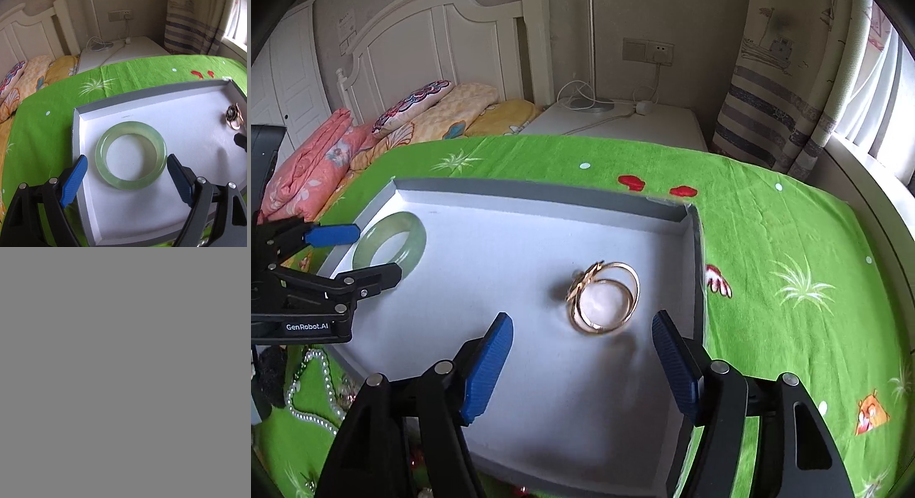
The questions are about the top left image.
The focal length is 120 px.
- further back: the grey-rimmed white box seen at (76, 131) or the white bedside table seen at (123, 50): white bedside table
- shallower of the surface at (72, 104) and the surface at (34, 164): surface at (34, 164)
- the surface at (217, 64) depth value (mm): 229
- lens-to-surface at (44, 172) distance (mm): 133
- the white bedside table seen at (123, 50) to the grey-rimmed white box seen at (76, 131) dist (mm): 645
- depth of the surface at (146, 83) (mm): 201
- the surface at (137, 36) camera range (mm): 744
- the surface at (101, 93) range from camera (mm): 201
